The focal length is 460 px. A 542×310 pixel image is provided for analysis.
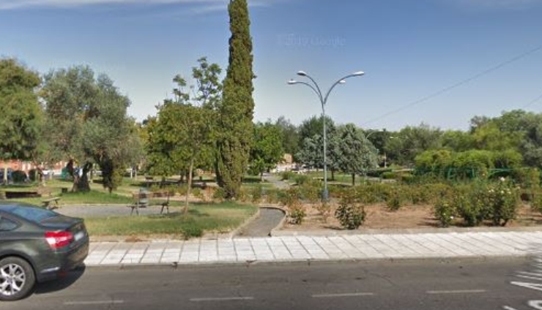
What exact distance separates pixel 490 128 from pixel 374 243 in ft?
194

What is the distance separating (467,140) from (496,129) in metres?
5.01

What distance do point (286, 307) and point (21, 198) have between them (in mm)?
22262

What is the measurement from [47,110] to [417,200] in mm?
24684

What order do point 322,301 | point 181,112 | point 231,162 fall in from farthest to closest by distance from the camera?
point 231,162, point 181,112, point 322,301

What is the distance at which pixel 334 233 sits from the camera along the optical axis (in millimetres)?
13873

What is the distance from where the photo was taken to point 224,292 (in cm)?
802

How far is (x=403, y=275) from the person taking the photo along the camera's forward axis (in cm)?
972

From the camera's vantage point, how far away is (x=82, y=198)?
89.5 ft

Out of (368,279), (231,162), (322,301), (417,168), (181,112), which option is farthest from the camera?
(417,168)

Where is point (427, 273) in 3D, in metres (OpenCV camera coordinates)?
(3.03, 2.34, 9.99)

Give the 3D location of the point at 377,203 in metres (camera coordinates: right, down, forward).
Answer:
(4.92, 2.28, 23.40)

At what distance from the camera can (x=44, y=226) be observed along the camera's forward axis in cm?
754

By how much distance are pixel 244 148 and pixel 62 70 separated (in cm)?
1486

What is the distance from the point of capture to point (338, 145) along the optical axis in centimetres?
5012

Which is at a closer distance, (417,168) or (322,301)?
(322,301)

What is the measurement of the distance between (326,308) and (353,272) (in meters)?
2.74

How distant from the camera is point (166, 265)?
33.0 feet

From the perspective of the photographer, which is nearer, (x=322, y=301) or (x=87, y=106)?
(x=322, y=301)

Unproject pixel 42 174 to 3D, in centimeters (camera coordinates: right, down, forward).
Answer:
(-1965, 169, 3733)

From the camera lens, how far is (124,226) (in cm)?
1398

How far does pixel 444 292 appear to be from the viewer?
8.37 m

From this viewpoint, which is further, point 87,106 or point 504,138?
point 504,138
